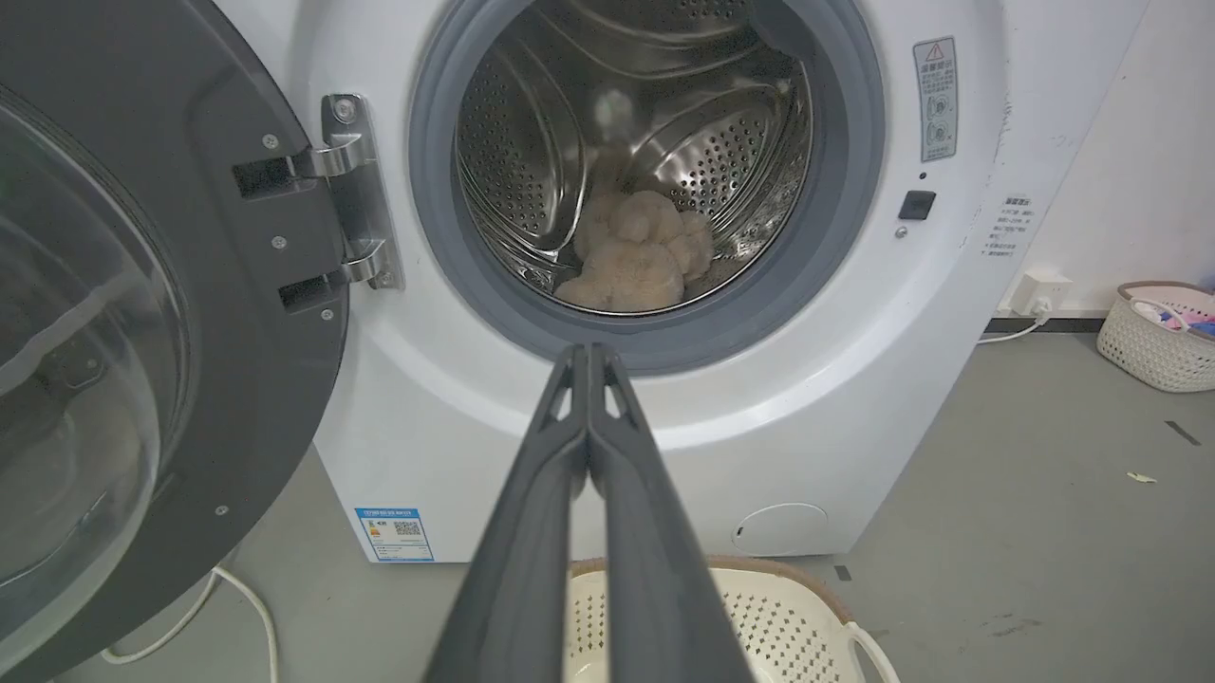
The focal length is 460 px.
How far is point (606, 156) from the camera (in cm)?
69.3
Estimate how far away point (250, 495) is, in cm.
32.1
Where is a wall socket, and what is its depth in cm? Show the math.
Pixel: (1044, 286)
Edges: (1030, 315), (1049, 272)
Span in pixels = √((1049 − 1030)² + (315 − 272)²) = 47 px
Actual span ≈ 9.9 cm
Distance from the camera = focal length × actual span / span in pixels = 460 × 9.9 / 47 = 96.9 cm
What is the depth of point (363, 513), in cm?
50.4
